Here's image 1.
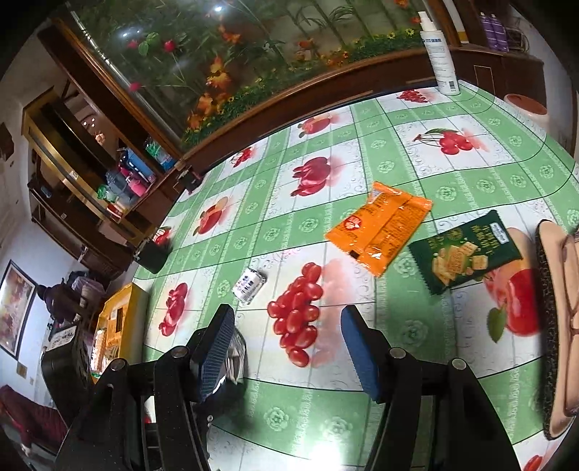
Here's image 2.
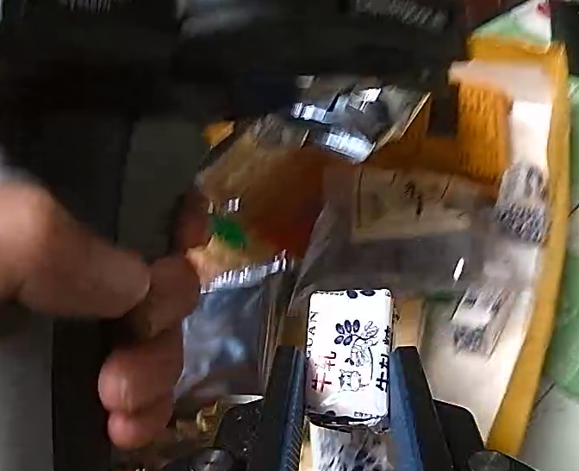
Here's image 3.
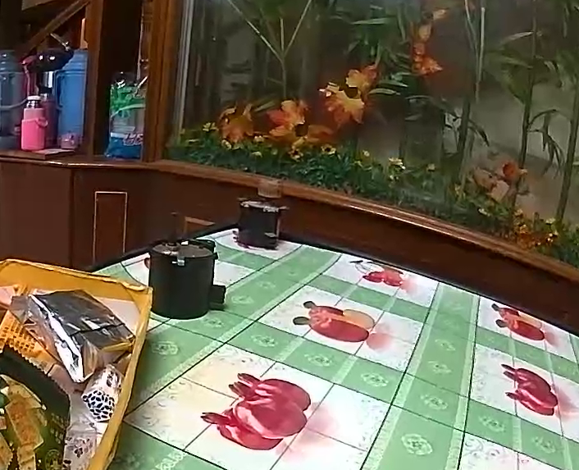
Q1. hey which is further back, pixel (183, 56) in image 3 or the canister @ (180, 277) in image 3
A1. pixel (183, 56) in image 3

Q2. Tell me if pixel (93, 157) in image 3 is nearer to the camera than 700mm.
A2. nope

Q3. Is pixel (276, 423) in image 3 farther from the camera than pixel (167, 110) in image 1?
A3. nope

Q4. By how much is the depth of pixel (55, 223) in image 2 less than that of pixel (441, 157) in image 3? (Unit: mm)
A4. 1277

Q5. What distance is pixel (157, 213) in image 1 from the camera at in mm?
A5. 1512

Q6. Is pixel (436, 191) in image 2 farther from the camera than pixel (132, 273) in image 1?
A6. nope

